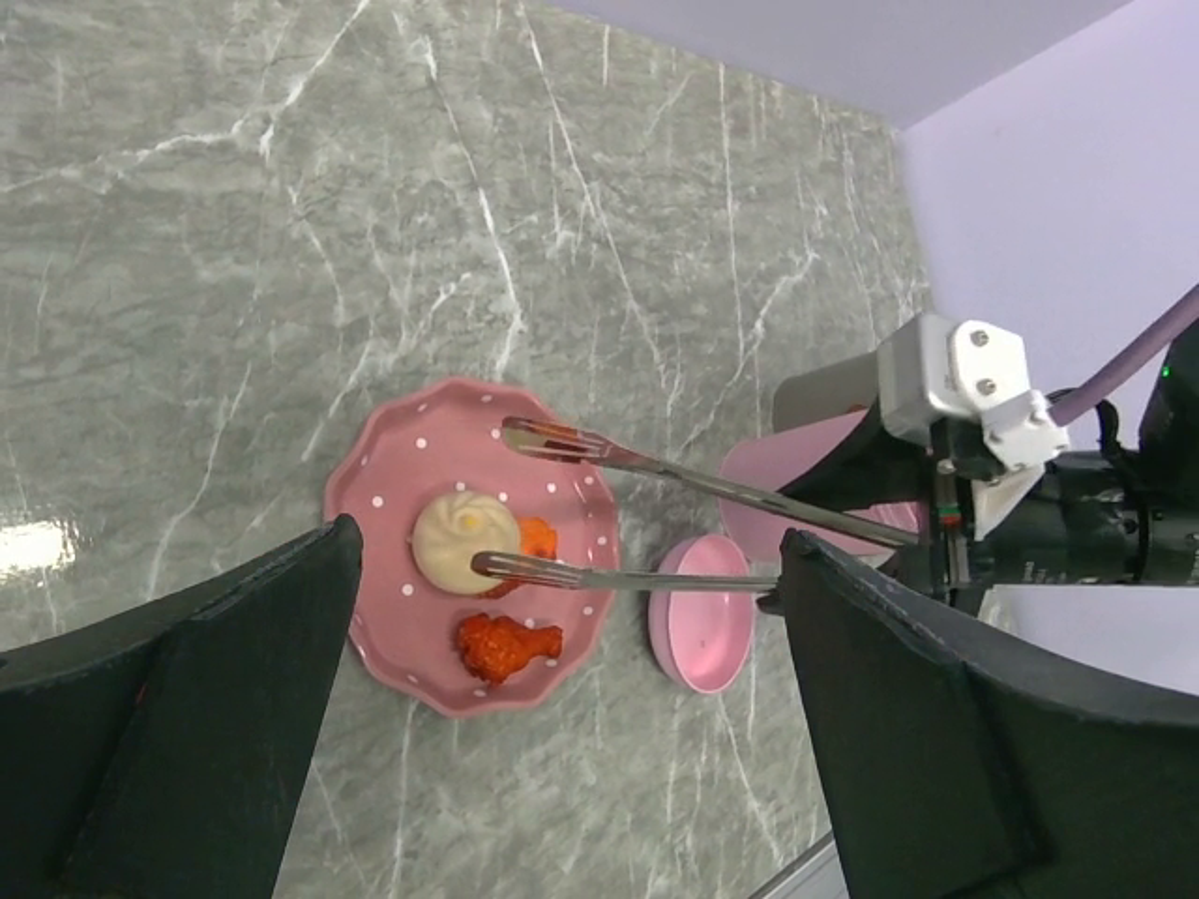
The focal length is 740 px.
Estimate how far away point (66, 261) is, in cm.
34.3
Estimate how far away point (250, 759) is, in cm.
10.4
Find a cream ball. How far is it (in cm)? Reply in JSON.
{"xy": [459, 534], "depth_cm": 38.7}
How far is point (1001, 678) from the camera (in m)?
0.07
